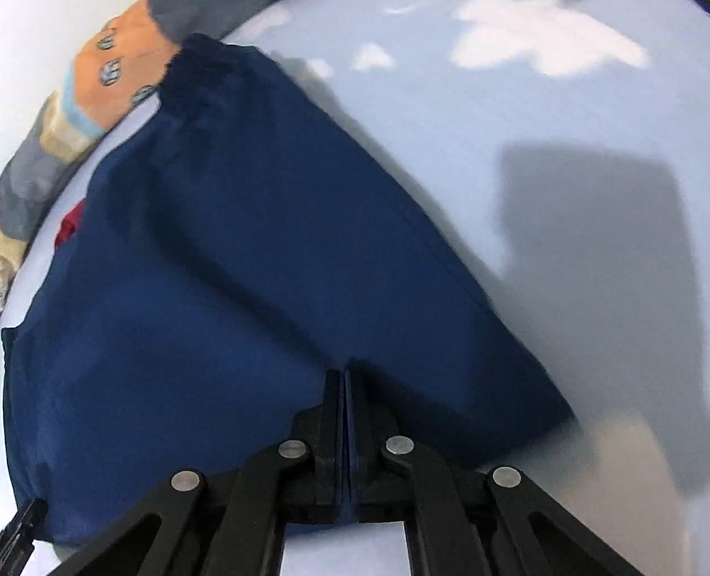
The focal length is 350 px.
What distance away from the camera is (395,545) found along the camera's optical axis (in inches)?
3.97

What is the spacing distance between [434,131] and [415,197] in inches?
1.52

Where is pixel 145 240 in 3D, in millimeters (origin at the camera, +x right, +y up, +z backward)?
(-123, 28, -176)

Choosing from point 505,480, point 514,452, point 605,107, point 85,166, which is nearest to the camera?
point 505,480

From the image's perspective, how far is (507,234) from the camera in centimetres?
12.3

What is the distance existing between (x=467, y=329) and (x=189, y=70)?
0.812 feet

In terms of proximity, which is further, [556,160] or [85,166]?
[85,166]

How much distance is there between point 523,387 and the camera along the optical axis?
0.329 feet

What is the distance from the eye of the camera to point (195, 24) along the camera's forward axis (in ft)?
0.949

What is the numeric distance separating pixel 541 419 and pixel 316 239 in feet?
0.362

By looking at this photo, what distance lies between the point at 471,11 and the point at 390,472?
0.264 m

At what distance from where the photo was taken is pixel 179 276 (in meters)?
0.157

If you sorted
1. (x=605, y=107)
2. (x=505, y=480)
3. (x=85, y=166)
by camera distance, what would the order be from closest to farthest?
1. (x=505, y=480)
2. (x=605, y=107)
3. (x=85, y=166)

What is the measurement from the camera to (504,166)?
5.16 inches

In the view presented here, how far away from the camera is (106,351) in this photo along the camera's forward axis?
15.7 centimetres

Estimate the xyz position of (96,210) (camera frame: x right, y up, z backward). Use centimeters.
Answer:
(-19.3, 5.9, -20.2)

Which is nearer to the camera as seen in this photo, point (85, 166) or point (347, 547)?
point (347, 547)

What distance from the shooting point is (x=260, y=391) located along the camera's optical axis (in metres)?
0.130

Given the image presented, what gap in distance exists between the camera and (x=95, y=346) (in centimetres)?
16.2

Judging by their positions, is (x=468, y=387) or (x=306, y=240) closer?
(x=468, y=387)

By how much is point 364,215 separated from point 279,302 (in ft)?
0.163

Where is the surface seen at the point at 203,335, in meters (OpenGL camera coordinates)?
(-0.068, -0.021, -0.144)

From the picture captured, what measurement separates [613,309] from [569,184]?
5.3 centimetres
